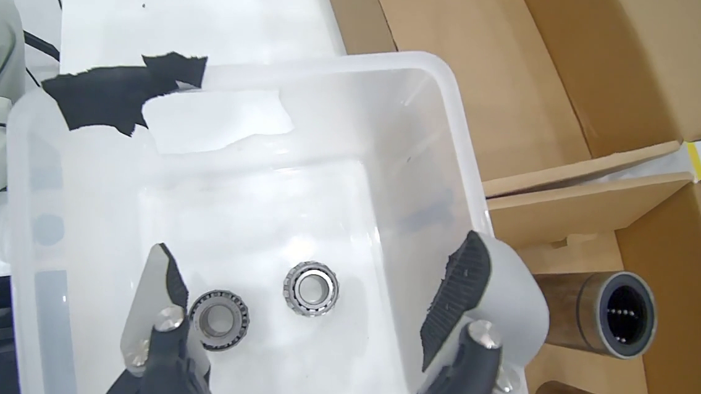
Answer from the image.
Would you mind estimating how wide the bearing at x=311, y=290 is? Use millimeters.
37 mm
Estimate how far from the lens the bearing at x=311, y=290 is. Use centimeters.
20.3 cm
